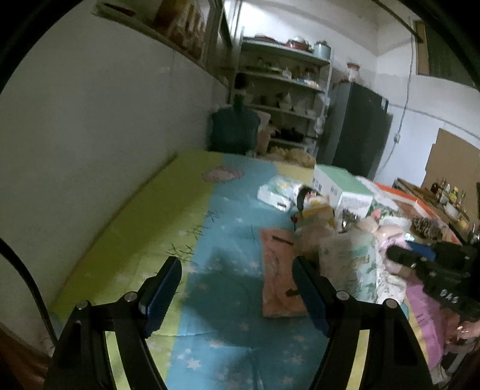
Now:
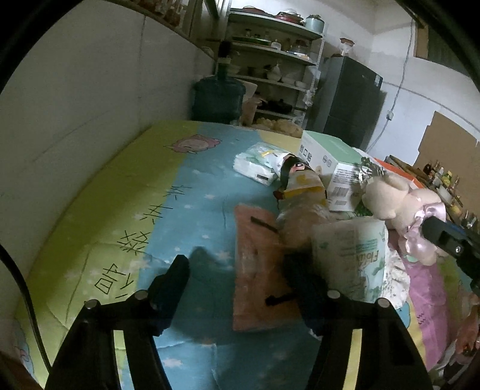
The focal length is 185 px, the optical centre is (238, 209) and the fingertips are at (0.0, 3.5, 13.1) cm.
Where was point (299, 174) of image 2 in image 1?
[312, 199]
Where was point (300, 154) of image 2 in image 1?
[312, 184]
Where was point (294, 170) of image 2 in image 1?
[307, 197]
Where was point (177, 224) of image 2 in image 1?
[216, 241]
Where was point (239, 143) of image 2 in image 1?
[260, 175]
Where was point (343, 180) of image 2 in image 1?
[347, 205]
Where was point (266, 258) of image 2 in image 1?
[285, 263]
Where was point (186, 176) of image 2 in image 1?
[218, 202]
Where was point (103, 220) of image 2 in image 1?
[149, 235]
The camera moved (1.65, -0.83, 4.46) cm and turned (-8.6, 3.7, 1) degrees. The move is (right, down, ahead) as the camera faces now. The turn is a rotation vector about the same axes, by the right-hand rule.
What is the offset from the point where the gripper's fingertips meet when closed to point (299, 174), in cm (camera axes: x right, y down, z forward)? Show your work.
Match in image 1: (312, 199)
Lens distortion: small
Corrected for the turn = (312, 199) rotated by (8.6, -3.7, -1) degrees = (299, 170)
Shift in y = 170 - 174 = -4 px, too small to triangulate
Estimated depth ≈ 15.4 cm
Right of the camera ≈ 5.4 cm
Down from the camera ≈ -3.1 cm
Offset = (right, down, depth) - fingertips = (5.4, -3.1, 15.4) - (0.0, 3.5, 13.1) = (5.4, -6.6, 2.3) cm
Between the fingers? no
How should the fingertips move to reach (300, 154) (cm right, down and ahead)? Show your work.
Match in image 1: (312, 184)
Lens distortion: small
Corrected for the turn = (312, 184) rotated by (8.6, -3.7, -1) degrees = (300, 155)
Shift in y = 155 - 154 = 1 px, too small to triangulate
Estimated depth ≈ 22.6 cm
Right of the camera ≈ 8.3 cm
Down from the camera ≈ -7.3 cm
Offset = (right, down, depth) - fingertips = (8.3, -7.3, 22.6) - (0.0, 3.5, 13.1) = (8.3, -10.8, 9.5) cm
Between the fingers? no
